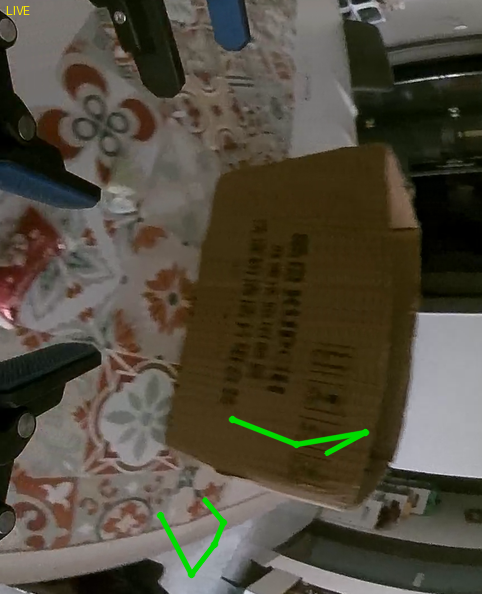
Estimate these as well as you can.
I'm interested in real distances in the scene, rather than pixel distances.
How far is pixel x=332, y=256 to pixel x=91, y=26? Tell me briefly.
Somewhere around 0.233 metres.

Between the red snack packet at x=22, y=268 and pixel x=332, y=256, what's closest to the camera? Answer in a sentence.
I'd say the red snack packet at x=22, y=268.

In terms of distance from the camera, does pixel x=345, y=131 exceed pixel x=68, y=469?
yes

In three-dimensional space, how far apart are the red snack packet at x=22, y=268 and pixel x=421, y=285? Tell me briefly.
Best guess: 1.526 metres.

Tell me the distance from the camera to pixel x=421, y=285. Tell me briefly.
Approximately 1.374 metres.

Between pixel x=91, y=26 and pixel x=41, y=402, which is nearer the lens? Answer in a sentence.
It's pixel x=41, y=402.

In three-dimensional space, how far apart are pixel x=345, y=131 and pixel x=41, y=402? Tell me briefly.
About 0.723 metres apart.

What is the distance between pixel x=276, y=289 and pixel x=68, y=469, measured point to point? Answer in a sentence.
My estimate is 0.180 metres.

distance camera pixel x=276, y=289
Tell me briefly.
About 0.225 metres.

